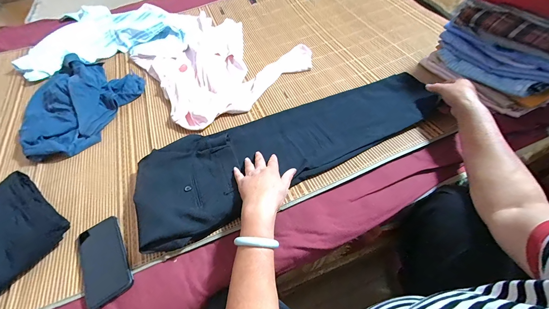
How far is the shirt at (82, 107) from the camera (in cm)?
68.9
